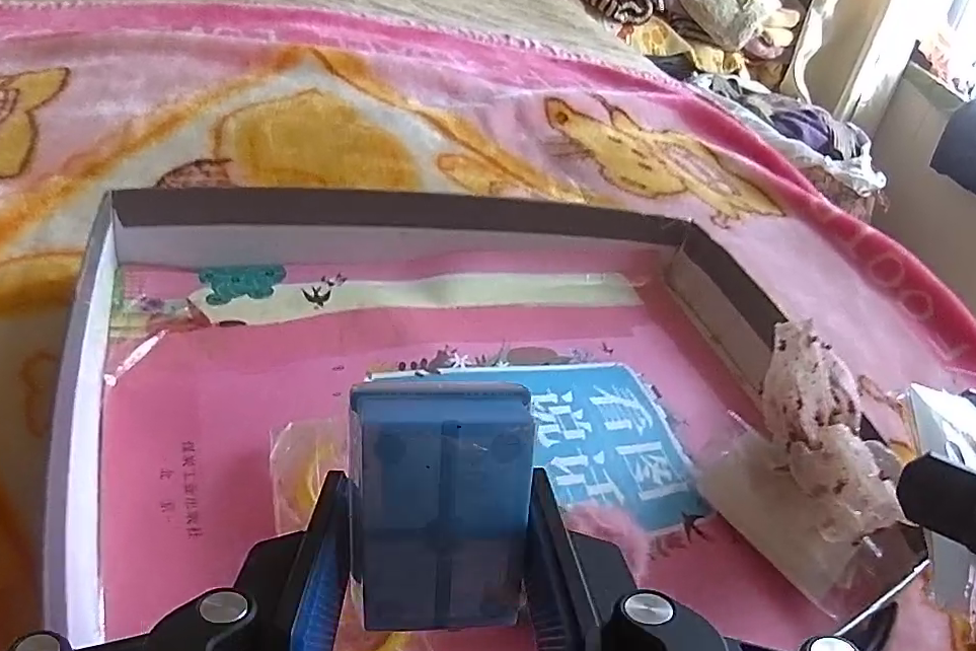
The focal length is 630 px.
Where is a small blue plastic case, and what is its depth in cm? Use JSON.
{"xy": [440, 496], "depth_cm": 9.8}
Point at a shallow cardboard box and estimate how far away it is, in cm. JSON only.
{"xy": [84, 405], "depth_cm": 16.6}
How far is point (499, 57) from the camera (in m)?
0.612
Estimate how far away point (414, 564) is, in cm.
10.0
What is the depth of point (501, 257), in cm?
29.8
